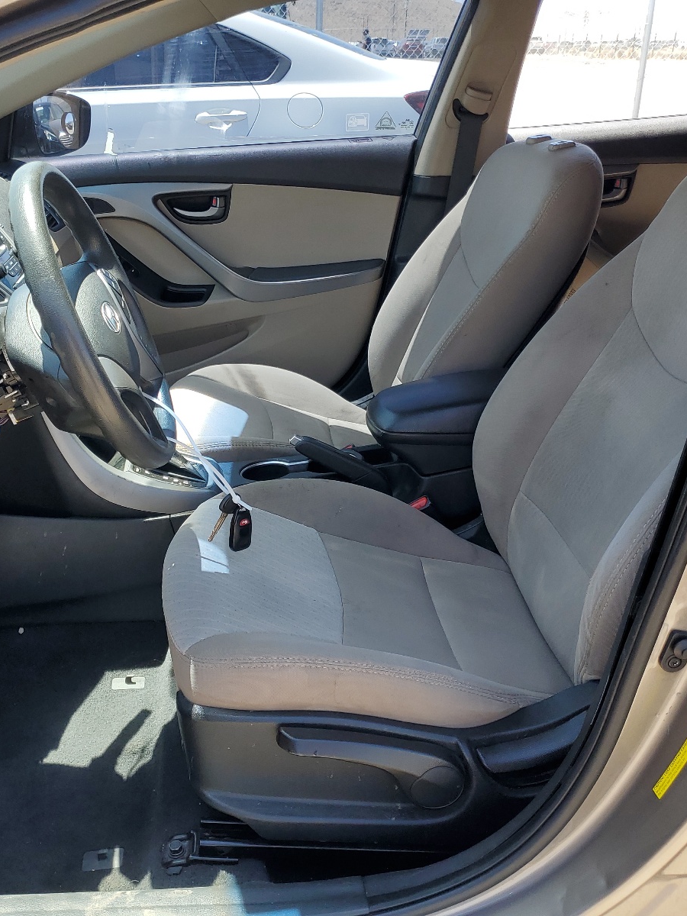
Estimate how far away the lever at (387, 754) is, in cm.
98.4
